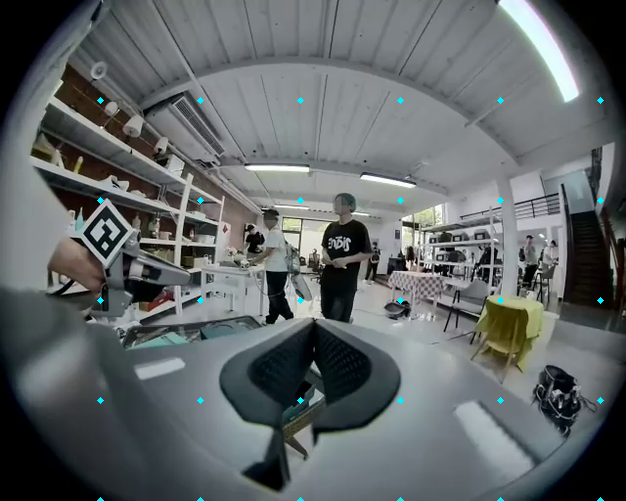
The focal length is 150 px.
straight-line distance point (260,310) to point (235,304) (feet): 1.9
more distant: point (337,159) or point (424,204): point (424,204)
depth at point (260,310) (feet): 6.8
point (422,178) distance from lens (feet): 8.9
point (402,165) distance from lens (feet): 8.1
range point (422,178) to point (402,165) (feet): 2.4
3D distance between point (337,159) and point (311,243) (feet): 9.7
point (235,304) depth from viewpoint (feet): 7.4
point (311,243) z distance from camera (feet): 16.5
